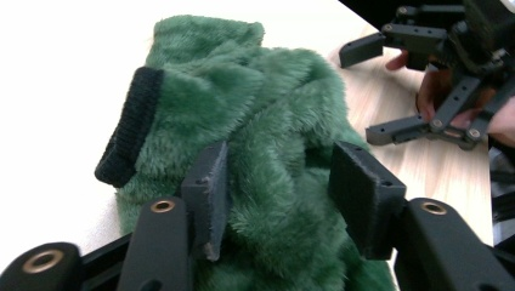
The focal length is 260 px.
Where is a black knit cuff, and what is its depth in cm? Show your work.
Position in the image: (130, 127)
Edge pixels: (110, 184), (156, 69)
Span in pixels = sqrt((156 - 110)**2 + (184 - 69)**2) = 124 px
Real span ~ 4.6 cm
Depth = focal length * real span / span in pixels = 260 * 4.6 / 124 = 9.6 cm
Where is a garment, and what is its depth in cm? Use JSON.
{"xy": [267, 109], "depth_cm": 10.7}
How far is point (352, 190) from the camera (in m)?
0.082
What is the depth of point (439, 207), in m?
0.067
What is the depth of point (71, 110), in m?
0.144
